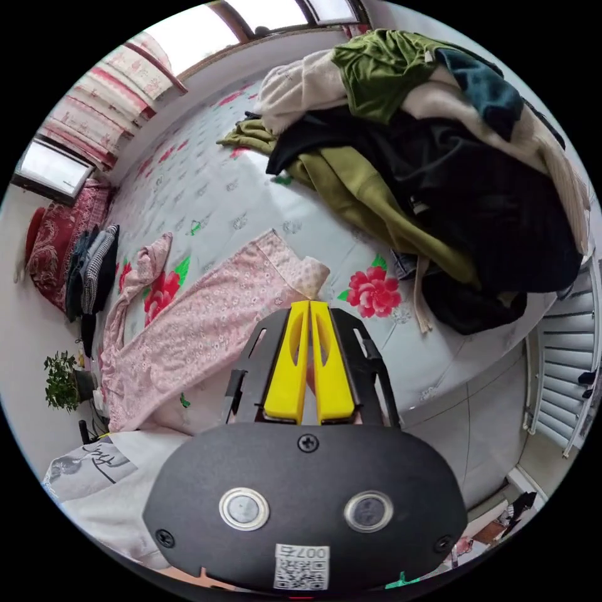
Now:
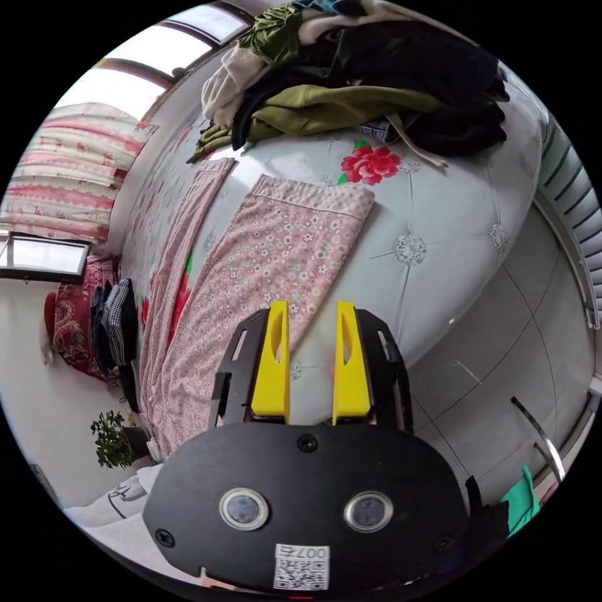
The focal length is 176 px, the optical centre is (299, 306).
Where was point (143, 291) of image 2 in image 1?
[129, 254]
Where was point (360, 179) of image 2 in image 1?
[357, 304]
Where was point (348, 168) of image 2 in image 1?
[354, 285]
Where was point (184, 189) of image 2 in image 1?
[203, 173]
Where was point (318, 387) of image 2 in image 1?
hidden
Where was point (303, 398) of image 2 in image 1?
hidden
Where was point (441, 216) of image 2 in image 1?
[394, 370]
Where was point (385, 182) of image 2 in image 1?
[373, 320]
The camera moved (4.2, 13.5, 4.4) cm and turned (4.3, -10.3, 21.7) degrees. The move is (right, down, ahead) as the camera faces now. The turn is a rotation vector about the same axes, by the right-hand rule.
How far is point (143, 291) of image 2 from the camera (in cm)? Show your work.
Same point in image 1: (129, 254)
Lens distortion: too large to triangulate
Depth ≈ 56.1 cm
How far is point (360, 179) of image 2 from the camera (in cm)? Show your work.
Same point in image 1: (357, 304)
Lens distortion: too large to triangulate
Depth ≈ 18.0 cm
